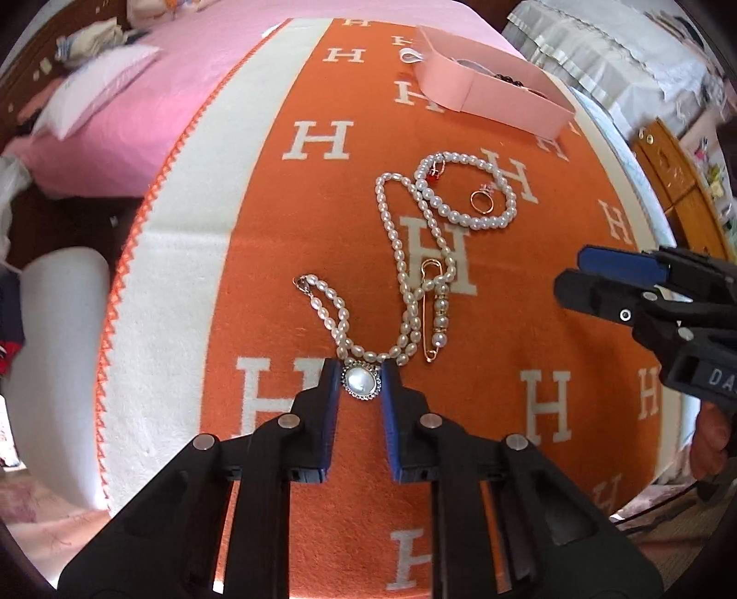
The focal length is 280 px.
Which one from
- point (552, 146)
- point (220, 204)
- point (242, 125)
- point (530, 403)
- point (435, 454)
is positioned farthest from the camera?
point (552, 146)

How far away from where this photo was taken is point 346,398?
125 mm

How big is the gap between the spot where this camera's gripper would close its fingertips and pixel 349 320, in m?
0.022

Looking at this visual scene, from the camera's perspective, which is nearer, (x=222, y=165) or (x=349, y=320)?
(x=349, y=320)

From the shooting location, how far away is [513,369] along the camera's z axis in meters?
0.137

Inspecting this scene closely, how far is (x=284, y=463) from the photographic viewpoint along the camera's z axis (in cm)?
6.3

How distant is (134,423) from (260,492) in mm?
116

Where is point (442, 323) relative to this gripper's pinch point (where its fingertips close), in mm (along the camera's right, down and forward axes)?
(41, -18, 7)

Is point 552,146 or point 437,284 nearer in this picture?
point 437,284

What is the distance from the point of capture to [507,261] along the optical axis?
161 mm

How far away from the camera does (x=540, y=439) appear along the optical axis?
0.124m

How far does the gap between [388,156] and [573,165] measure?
8.59 inches

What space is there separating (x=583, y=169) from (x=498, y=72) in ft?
0.540

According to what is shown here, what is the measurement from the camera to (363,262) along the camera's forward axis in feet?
0.491

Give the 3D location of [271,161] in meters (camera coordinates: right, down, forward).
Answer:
(-0.060, -0.086, 0.169)

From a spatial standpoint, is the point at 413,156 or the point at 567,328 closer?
the point at 567,328

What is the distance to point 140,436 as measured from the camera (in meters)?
0.101

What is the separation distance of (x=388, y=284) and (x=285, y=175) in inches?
3.74

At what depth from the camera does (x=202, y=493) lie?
1.84 inches

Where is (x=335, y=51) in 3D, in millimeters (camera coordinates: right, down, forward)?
(-30, -280, 245)

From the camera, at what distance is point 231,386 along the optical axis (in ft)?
0.394

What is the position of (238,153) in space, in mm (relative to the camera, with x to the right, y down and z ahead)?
(-86, -96, 170)

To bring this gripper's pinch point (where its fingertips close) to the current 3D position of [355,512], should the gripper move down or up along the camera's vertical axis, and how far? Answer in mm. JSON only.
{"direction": "down", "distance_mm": 71}

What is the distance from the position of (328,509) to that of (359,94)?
29.5cm

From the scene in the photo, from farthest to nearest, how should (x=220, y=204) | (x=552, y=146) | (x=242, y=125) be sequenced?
(x=552, y=146) > (x=242, y=125) > (x=220, y=204)

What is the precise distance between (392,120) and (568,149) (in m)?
0.217

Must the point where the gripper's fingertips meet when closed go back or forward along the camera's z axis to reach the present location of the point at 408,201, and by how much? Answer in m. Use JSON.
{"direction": "forward", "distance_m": 0.037}
